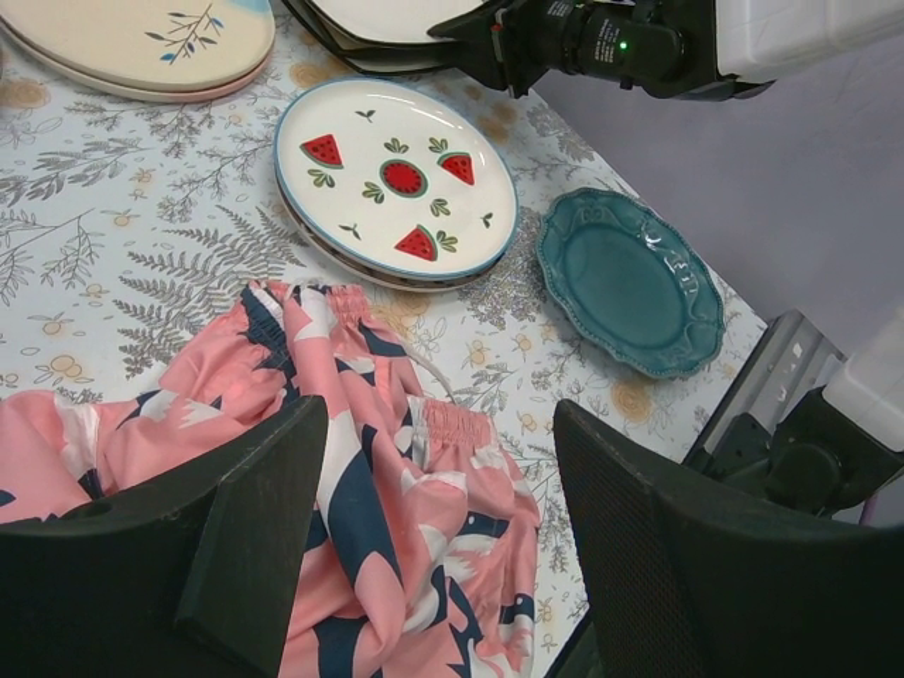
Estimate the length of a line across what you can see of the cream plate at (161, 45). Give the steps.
Actual size: about 17.2 cm
Edge pixels: (33, 45), (270, 45)
Size in the image = 270 - 33 = 237 px
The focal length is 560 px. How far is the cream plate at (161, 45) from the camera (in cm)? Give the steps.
Distance = focal length * actual size / size in the image = 560 * 17.2 / 237 = 40.6 cm
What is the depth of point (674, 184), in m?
0.62
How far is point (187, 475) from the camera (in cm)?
9.1
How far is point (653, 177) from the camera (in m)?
0.64
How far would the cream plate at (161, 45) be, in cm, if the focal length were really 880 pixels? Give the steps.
Distance = focal length * actual size / size in the image = 880 * 17.2 / 237 = 63.9 cm
